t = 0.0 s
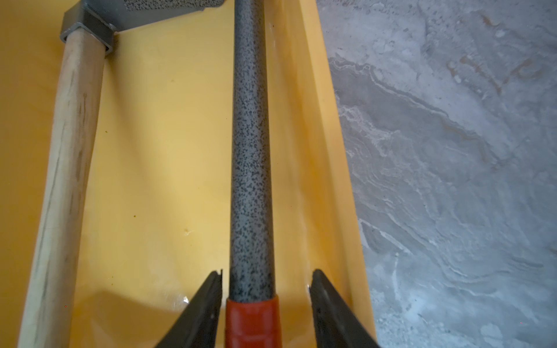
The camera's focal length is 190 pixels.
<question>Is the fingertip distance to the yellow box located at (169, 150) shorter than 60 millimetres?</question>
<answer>no</answer>
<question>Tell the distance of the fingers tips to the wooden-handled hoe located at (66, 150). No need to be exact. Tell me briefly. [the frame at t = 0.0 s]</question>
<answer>I estimate 162 millimetres.</answer>
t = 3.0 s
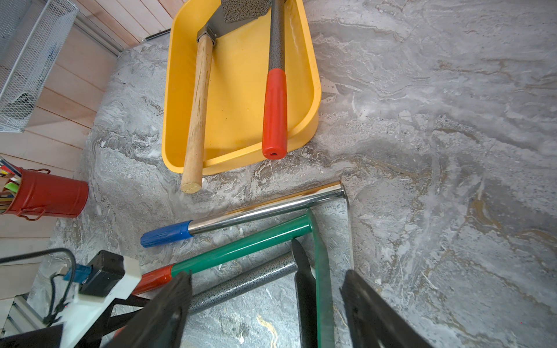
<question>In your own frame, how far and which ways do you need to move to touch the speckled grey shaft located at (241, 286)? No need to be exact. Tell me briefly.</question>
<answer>Go 37 millimetres to the left, 163 millimetres down and 110 millimetres forward.</answer>
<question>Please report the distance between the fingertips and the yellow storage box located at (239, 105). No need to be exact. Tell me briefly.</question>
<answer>Distance is 311 millimetres.</answer>
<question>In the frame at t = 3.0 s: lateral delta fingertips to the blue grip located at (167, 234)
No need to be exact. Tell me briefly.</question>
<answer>Probably 167 millimetres to the left.</answer>
